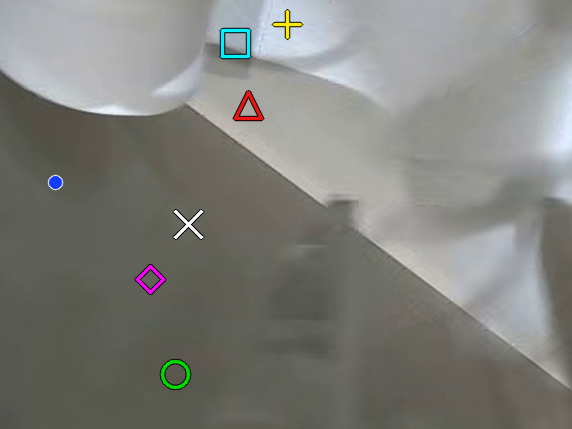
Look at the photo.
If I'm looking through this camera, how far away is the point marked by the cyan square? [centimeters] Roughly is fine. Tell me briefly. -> Estimated at 21cm.
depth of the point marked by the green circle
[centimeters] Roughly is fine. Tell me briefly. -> Approximately 16cm.
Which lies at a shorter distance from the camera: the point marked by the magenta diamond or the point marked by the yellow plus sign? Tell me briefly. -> Looks like the point marked by the magenta diamond.
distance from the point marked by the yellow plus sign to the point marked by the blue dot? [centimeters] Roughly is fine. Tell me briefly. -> It's about 9cm.
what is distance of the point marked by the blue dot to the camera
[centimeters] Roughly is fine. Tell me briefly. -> 17cm or so.
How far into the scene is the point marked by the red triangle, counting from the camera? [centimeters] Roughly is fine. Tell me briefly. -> Looks like 23cm.
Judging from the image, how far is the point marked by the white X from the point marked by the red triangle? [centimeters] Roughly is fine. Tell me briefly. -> Approximately 5cm.
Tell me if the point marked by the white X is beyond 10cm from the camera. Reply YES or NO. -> YES.
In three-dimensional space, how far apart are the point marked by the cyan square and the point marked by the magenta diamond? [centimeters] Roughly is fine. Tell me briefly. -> That's roughly 8cm.
